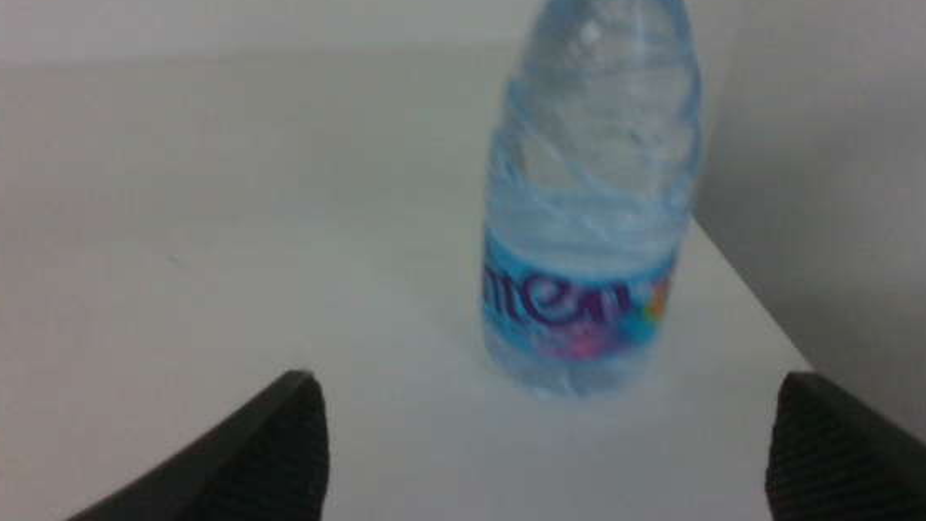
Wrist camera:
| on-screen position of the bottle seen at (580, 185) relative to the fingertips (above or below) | above |
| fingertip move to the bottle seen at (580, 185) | right 1.4 cm, then up 0.6 cm, then forward 11.0 cm |
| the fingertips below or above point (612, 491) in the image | above |
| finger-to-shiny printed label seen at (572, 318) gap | 12.3 cm |
